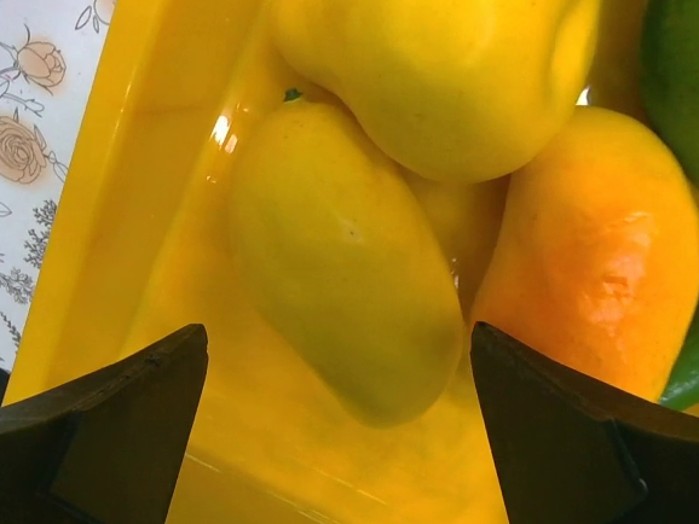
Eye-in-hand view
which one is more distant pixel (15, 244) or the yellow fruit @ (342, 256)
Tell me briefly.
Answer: That would be pixel (15, 244).
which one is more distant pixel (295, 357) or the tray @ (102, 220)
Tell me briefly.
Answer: That would be pixel (295, 357).
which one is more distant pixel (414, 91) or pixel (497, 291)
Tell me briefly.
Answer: That would be pixel (497, 291).
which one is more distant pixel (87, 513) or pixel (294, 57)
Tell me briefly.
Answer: That would be pixel (294, 57).
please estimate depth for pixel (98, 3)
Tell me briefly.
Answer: Estimated at 7 inches.
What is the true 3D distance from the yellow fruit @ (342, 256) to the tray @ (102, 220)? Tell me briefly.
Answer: Looks like 3 inches.
